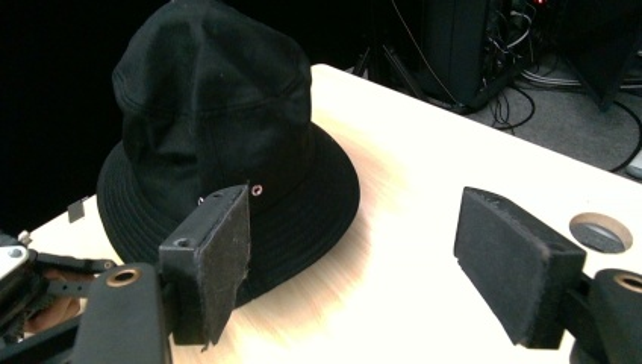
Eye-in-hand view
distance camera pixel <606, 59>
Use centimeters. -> 115.8
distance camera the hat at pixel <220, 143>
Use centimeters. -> 22.5
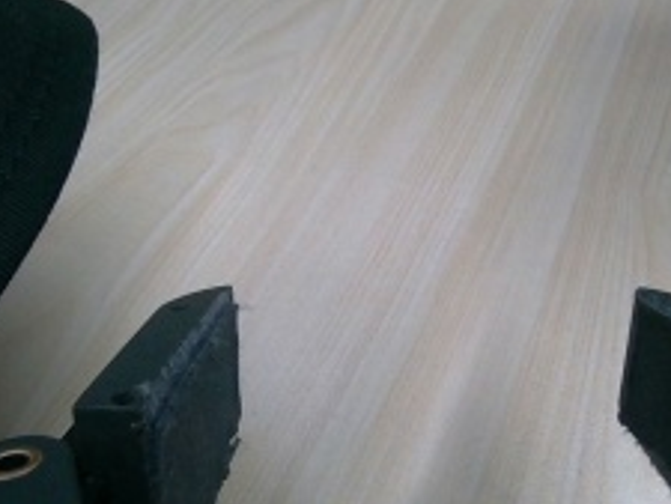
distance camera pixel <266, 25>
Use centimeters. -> 29.6
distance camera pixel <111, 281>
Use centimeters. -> 20.5
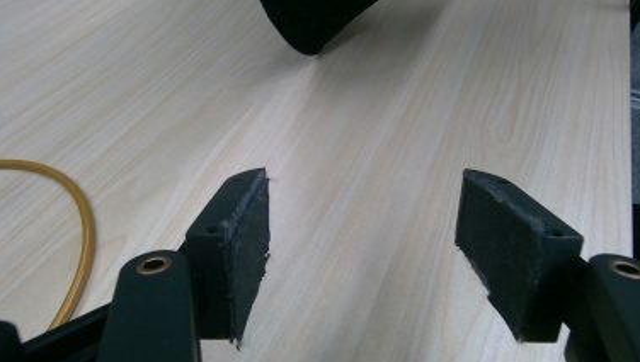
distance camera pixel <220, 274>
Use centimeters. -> 7.2
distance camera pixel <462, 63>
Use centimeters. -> 26.9
